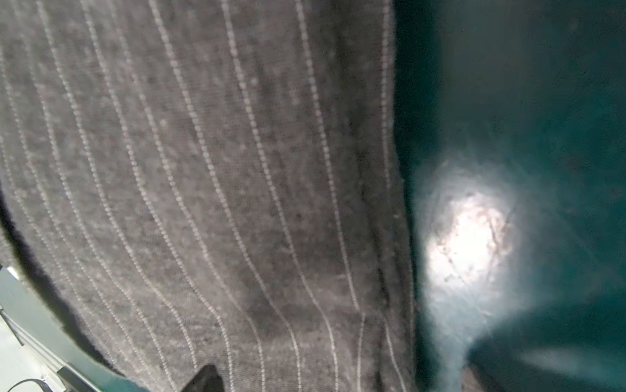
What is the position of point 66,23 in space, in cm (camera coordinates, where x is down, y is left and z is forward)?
(-3.5, 5.3, 7.6)

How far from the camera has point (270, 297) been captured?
9.7cm

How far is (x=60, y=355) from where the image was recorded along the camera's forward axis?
1.579 ft

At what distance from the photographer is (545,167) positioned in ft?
0.217

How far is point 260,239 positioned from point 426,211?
4.2cm

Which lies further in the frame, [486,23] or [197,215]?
[197,215]

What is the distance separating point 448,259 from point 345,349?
36 millimetres

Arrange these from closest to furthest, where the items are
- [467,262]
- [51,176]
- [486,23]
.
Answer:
[486,23] < [467,262] < [51,176]

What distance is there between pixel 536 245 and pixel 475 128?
0.028m

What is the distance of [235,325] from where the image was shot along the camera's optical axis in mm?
109

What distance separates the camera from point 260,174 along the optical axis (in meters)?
0.077

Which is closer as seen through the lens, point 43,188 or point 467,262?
point 467,262

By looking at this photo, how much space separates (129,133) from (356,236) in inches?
2.29

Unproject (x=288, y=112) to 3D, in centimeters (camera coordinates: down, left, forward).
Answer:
(-1.6, 0.5, 6.8)

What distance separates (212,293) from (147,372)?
7.1 centimetres

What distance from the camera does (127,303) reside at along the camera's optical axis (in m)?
0.128

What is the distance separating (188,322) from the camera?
0.118 meters

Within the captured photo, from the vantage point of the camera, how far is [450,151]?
75 millimetres

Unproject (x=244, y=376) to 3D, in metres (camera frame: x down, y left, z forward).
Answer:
(0.056, 0.022, 0.116)

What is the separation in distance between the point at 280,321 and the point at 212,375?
0.071 ft

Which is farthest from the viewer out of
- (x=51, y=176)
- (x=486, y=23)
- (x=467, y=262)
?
(x=51, y=176)

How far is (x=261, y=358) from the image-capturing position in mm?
111

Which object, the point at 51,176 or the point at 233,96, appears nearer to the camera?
the point at 233,96
